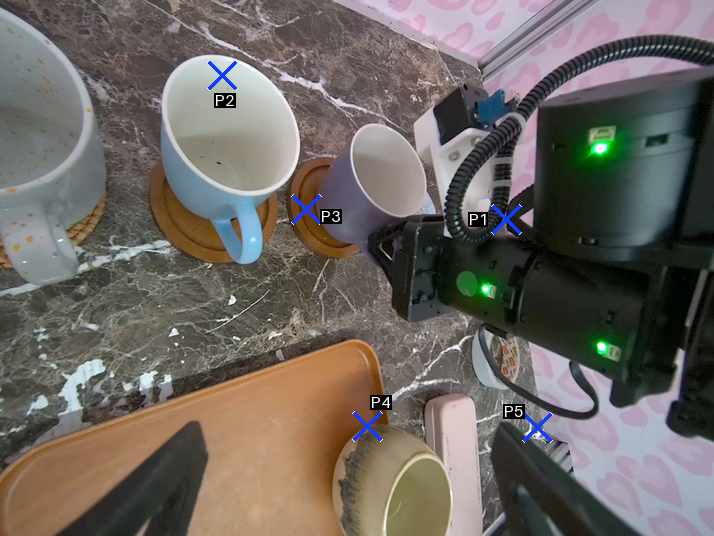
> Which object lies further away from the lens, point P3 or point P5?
point P5
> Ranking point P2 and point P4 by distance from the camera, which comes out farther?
point P4
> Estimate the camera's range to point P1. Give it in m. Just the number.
0.190
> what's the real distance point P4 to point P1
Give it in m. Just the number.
0.256
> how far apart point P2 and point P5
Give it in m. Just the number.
0.661
